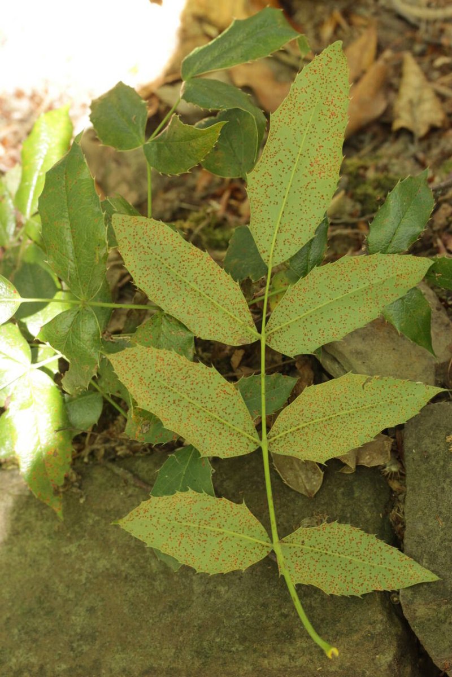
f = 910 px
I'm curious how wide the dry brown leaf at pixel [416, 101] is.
22 mm.
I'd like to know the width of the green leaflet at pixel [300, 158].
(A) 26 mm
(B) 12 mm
(A) 26 mm
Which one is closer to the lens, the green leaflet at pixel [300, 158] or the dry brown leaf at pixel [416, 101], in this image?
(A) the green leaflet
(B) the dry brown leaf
(A) the green leaflet
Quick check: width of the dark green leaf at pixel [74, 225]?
21 mm.
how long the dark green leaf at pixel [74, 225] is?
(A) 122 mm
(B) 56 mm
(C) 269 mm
(B) 56 mm
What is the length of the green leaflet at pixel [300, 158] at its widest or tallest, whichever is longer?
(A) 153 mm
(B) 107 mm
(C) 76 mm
(C) 76 mm
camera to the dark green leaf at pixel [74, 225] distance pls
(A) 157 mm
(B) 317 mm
(B) 317 mm
